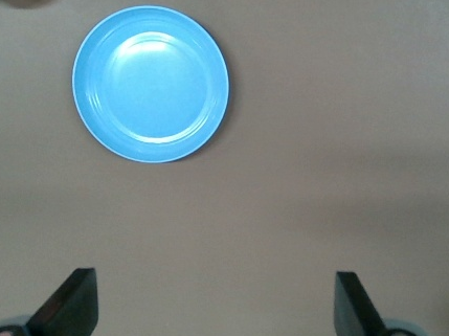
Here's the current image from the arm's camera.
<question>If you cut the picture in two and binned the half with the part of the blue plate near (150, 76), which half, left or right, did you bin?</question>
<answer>left</answer>
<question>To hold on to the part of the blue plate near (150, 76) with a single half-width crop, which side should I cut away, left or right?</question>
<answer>right</answer>
